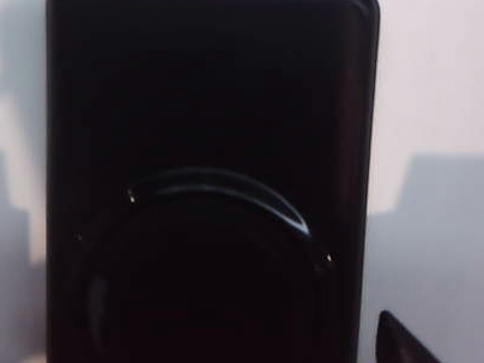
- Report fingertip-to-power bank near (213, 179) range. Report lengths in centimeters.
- 3.1 centimetres.
